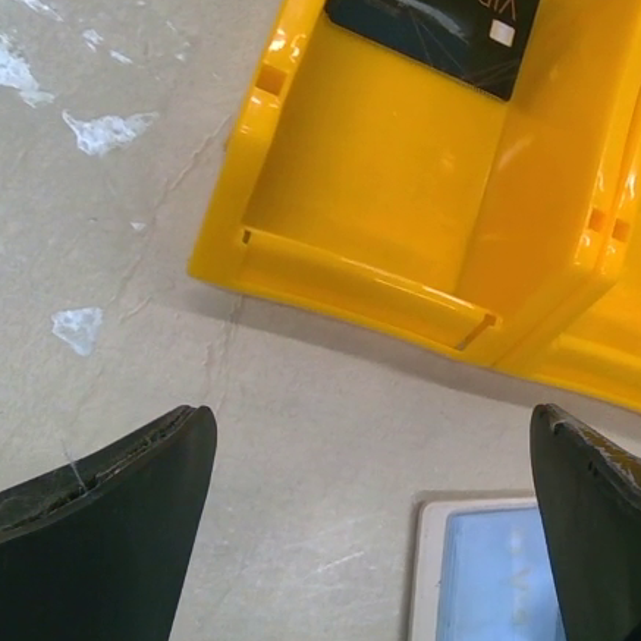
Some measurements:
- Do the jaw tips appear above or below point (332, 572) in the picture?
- above
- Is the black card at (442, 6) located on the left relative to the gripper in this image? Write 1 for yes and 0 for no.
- 0
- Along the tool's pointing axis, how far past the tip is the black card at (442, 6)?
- ~18.8 centimeters
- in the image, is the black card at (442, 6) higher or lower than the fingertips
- higher
